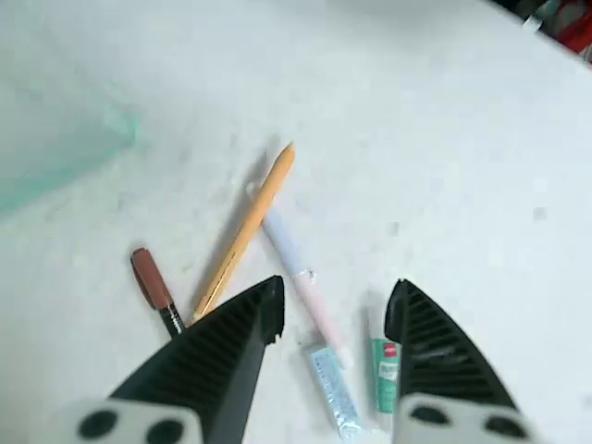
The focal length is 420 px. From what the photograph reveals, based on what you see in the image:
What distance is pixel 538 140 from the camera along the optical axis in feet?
1.159

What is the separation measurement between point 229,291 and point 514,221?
9.08 inches

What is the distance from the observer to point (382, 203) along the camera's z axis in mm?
312

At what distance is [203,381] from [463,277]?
10.58 inches

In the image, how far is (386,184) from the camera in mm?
315

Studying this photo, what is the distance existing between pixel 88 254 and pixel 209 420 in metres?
0.217

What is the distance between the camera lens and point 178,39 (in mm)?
295

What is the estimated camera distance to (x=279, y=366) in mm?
278

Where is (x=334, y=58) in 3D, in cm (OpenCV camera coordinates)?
(2.3, -12.5, 32.0)

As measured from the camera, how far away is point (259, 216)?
276 mm

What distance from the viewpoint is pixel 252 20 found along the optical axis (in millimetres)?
310

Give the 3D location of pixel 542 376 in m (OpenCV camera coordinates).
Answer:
(0.182, 0.118, 0.321)

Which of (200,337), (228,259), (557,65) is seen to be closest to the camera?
(200,337)

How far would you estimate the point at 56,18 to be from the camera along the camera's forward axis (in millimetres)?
279

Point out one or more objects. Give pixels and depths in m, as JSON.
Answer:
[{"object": "slim pale pink-and-lilac pen", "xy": [293, 264], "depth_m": 0.284}, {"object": "green-and-white tube", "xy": [383, 375], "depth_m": 0.280}, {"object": "long yellow pen", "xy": [246, 232], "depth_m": 0.274}, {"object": "small light-blue tube", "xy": [333, 393], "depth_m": 0.271}]

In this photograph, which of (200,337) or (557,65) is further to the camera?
(557,65)

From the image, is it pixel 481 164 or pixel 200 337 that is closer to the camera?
pixel 200 337

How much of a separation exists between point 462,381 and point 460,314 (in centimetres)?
24.8
